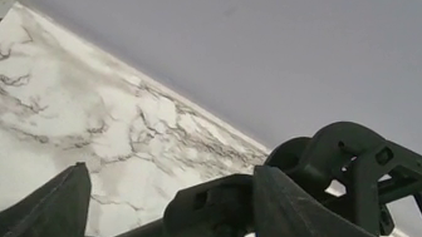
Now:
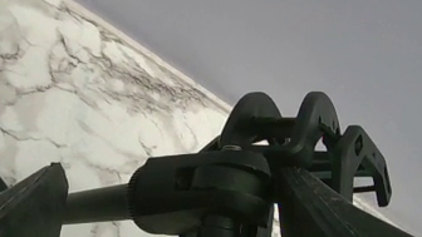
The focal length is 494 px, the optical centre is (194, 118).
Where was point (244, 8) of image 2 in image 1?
[304, 79]
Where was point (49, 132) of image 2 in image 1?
[128, 196]
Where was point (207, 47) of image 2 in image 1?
[275, 115]
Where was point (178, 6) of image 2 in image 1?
[244, 80]
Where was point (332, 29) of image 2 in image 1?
[391, 95]
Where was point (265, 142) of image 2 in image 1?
moved
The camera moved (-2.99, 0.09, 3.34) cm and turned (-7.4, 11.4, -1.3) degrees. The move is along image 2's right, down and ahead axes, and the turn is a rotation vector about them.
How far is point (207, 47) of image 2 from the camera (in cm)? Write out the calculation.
Match in image 1: (275, 115)
Lens distortion: small
Corrected for the turn = (275, 115) rotated by (7.4, -11.4, 1.3) degrees = (177, 52)
Shift in x = 177 - 207 = -30 px
Pixels from centre = 177 - 194 = -17 px
Depth = (focal length * move right - pixels from centre * move ahead) / shift = (494 * (-2.99) - (-17) * 3.34) / (-30) = (-1477.06 - (-56.78)) / (-30) = -1420.28 / (-30) = 47.3 cm
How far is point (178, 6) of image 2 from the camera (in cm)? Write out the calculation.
Match in image 1: (244, 80)
Lens distortion: small
Corrected for the turn = (244, 80) rotated by (7.4, -11.4, 1.3) degrees = (147, 15)
Shift in x = 147 - 178 = -31 px
Pixels from centre = 147 - 194 = -47 px
Depth = (focal length * move right - pixels from centre * move ahead) / shift = (494 * (-2.99) - (-47) * 3.34) / (-31) = (-1477.06 - (-156.98)) / (-31) = -1320.08 / (-31) = 42.6 cm
